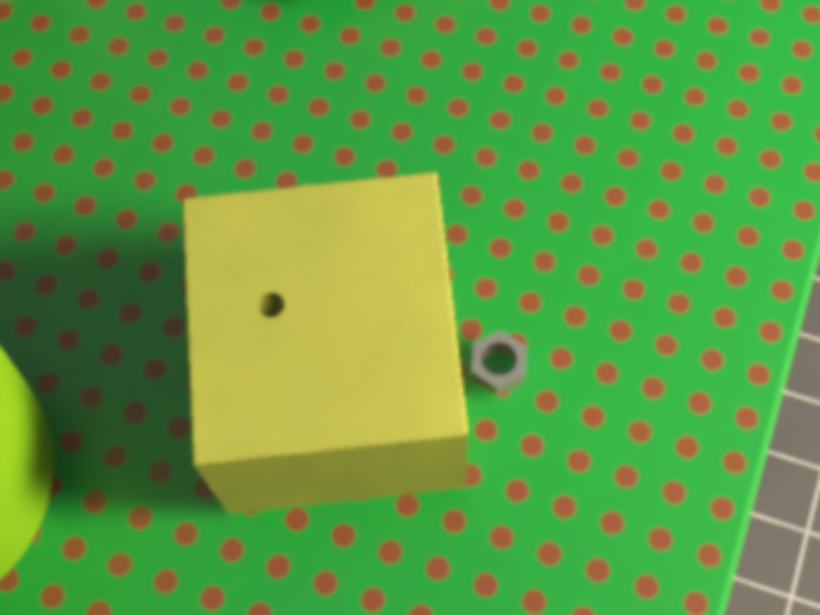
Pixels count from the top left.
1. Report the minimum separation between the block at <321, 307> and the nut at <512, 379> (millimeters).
5
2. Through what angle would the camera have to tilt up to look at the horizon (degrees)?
68
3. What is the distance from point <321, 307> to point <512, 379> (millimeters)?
72
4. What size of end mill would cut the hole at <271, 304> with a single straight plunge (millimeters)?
7
